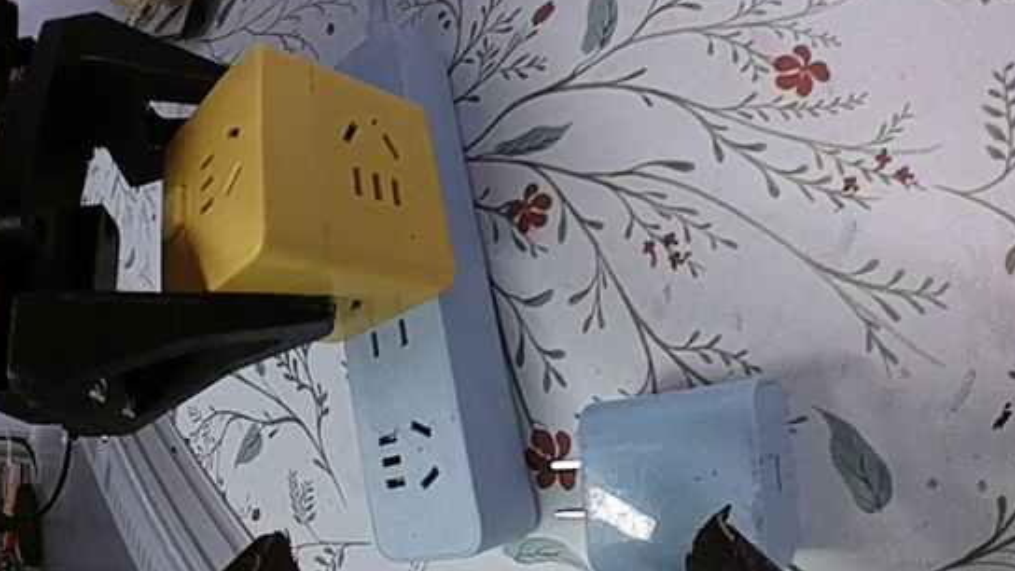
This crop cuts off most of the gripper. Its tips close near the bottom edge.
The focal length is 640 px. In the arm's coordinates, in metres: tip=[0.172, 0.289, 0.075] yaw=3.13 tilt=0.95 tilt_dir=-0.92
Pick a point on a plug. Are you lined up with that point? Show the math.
Plug: pixel (689, 484)
Where the gripper would land if lowered vertically: (624, 523)
Gap right in the image ≈ 0.015 m
Gap up in the image ≈ 0.008 m
Image right, in the arm's axes = (cos(yaw), sin(yaw)) = (cos(3.13), sin(3.13)) = (-1.000, 0.012)
Image up, in the arm's axes = (-sin(yaw), cos(yaw)) = (-0.012, -1.000)
Move = gap right · image right + gap up · image up = 0.015 · (-1.000, 0.012) + 0.008 · (-0.012, -1.000) = (-0.015, -0.008) m
New position = tip + move = (0.172, 0.289) + (-0.015, -0.008) = (0.157, 0.281) m
Distance to move = √((-0.015)² + (-0.008)²) = 0.017 m
Lined up (within 0.02 m)? 0.017 < 0.02, so yes
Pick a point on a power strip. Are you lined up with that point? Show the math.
Power strip: pixel (428, 431)
Where the gripper would land if lowered vertically: (624, 523)
Gap right in the image ≈ -0.058 m
Gap up in the image ≈ 0.019 m
Image right, in the arm's axes = (cos(yaw), sin(yaw)) = (cos(3.13), sin(3.13)) = (-1.000, 0.012)
Image up, in the arm's axes = (-sin(yaw), cos(yaw)) = (-0.012, -1.000)
Move = gap right · image right + gap up · image up = -0.058 · (-1.000, 0.012) + 0.019 · (-0.012, -1.000) = (0.058, -0.020) m
New position = tip + move = (0.172, 0.289) + (0.058, -0.020) = (0.230, 0.269) m
Distance to move = √(0.058² + (-0.020)²) = 0.061 m
Lined up (within 0.02 m)? 0.061 ≥ 0.02, so no
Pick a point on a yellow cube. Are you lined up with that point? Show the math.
Yellow cube: pixel (306, 189)
Where the gripper would land if lowered vertically: (624, 523)
Gap right in the image ≈ -0.048 m
Gap up in the image ≈ 0.073 m
Image right, in the arm's axes = (cos(yaw), sin(yaw)) = (cos(3.13), sin(3.13)) = (-1.000, 0.012)
Image up, in the arm's axes = (-sin(yaw), cos(yaw)) = (-0.012, -1.000)
Move = gap right · image right + gap up · image up = -0.048 · (-1.000, 0.012) + 0.073 · (-0.012, -1.000) = (0.047, -0.074) m
New position = tip + move = (0.172, 0.289) + (0.047, -0.074) = (0.219, 0.215) m
Distance to move = √(0.047² + (-0.074)²) = 0.088 m
Lined up (within 0.02 m)? 0.088 ≥ 0.02, so no
